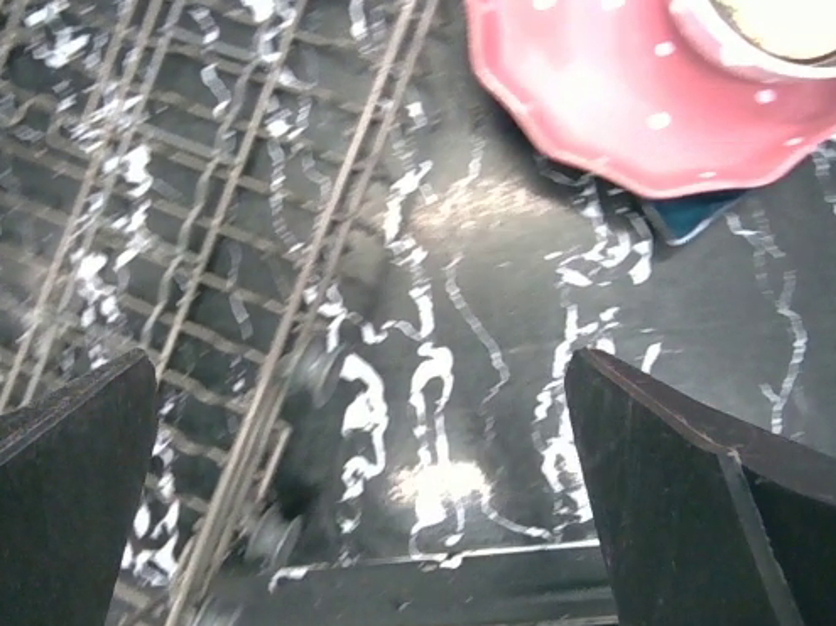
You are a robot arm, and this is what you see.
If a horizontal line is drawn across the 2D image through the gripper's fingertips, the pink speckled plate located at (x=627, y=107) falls above it.
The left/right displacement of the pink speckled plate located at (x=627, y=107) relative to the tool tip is 0.13 m right.
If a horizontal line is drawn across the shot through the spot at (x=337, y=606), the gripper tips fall above it.
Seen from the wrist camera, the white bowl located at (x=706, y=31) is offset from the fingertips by 0.15 m right.
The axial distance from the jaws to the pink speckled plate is 0.19 m.
